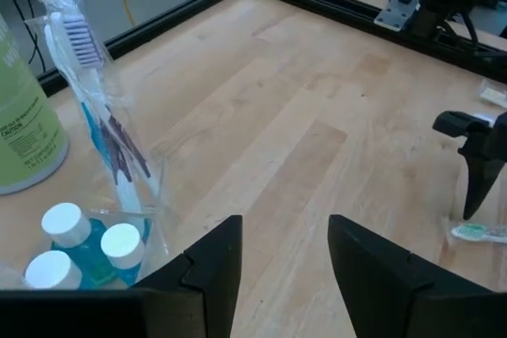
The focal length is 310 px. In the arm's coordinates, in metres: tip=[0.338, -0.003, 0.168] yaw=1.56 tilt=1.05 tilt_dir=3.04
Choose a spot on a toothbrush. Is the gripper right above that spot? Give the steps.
Toothbrush: at (473, 233)
Where the gripper would land: (238, 333)
Gap right in the image ≈ 0.241 m
Gap up in the image ≈ 0.096 m
Image right, in the arm's axes = (cos(yaw), sin(yaw)) = (cos(1.56), sin(1.56)) = (0.011, 1.000)
Image up, in the arm's axes = (-sin(yaw), cos(yaw)) = (-1.000, 0.011)
Move = gap right × image right + gap up × image up = 0.241 × (0.011, 1.000) + 0.096 × (-1.000, 0.011) = (-0.093, 0.242) m
Target = tip + move = (0.338, -0.003) + (-0.093, 0.242) = (0.245, 0.239) m
Length of the move = √((-0.093)² + 0.242²) = 0.259 m
Lined up (within 0.02 m)? 0.259 ≥ 0.02, so no
